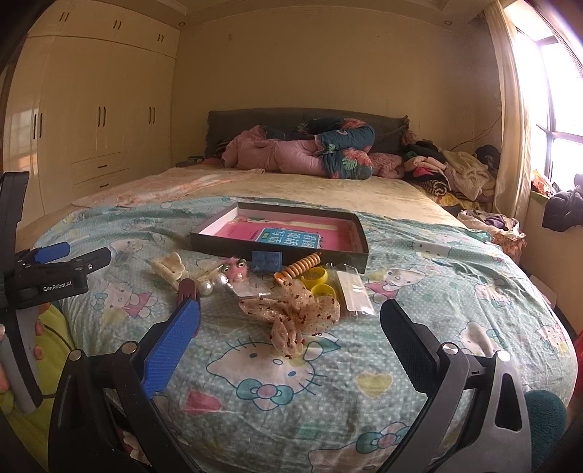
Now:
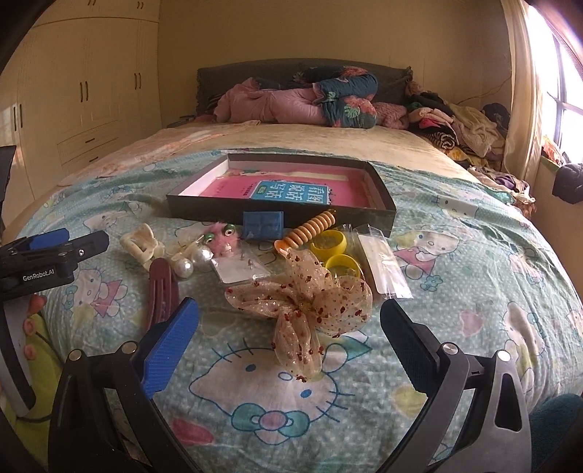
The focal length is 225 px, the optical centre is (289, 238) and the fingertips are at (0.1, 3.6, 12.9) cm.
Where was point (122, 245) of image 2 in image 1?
[152, 267]
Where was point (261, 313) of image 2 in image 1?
[263, 316]
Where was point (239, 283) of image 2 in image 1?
[249, 297]
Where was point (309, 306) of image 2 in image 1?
[296, 315]
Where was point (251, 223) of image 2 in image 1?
[258, 260]
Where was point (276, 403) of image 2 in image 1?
[270, 379]
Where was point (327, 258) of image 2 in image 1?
[312, 286]
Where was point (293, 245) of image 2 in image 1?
[288, 277]
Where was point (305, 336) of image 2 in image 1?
[293, 331]
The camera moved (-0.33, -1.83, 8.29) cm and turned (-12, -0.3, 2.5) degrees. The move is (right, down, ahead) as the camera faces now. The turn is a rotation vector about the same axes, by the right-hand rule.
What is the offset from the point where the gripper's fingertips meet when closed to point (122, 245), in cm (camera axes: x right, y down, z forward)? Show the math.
Match in image 1: (152, 267)
Lens distortion: too large to triangulate
Depth ≈ 21.9 cm
Right of the camera ≈ -20.5 cm
Down from the camera ≈ 0.9 cm
Offset = (right, down, depth) − fingertips = (-20.5, 0.9, 21.9) − (0.1, 3.6, 12.9) = (-20.6, -2.7, 9.0) cm
Between the fingers? no
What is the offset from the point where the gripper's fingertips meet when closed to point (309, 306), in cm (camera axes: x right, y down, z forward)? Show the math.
Match in image 1: (296, 315)
Lens distortion: small
Without the rotation = (296, 315) rotated by (12, 0.3, -2.5) degrees = (299, 265)
Parallax in y = 265 − 306 = -41 px
Pixels from centre = 265 − 238 = 27 px
Depth = (focal length × move down − pixels from centre × move ahead) ÷ parallax = (225 × (-1.83) − 27 × 8.29) ÷ (-41) = (-411.75 − 223.83) ÷ (-41) = -635.58 ÷ (-41) = 15.5 cm
Right of the camera ≈ 1.4 cm
Down from the camera ≈ 4.9 cm
Offset = (right, down, depth) − fingertips = (1.4, 4.9, 15.5) − (0.1, 3.6, 12.9) = (1.3, 1.3, 2.6) cm
Between the fingers? no
